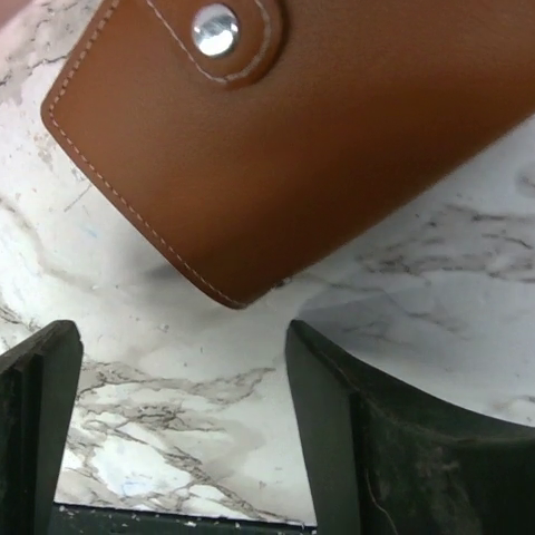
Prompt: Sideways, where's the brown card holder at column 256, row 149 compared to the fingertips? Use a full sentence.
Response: Seen from the wrist camera, the brown card holder at column 256, row 149 is offset from the fingertips by 1.8 centimetres to the right.

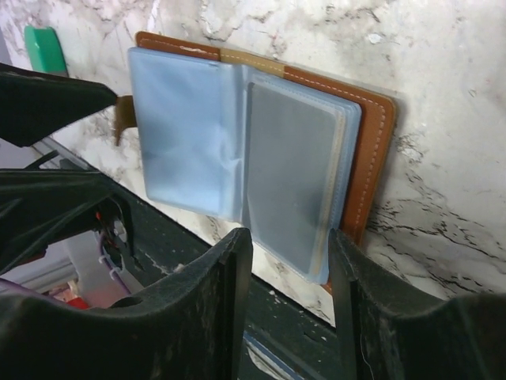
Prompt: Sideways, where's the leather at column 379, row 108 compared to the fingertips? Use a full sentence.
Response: Seen from the wrist camera, the leather at column 379, row 108 is offset from the fingertips by 3.4 centimetres to the right.

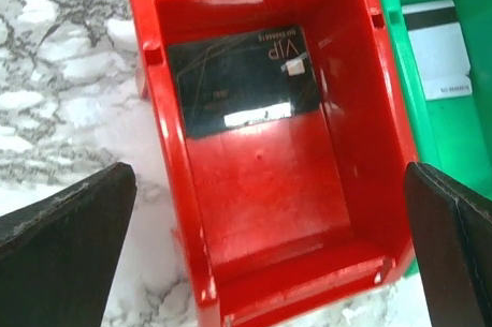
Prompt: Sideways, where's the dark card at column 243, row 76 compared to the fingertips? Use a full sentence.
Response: Seen from the wrist camera, the dark card at column 243, row 76 is offset from the fingertips by 2.2 centimetres to the left.

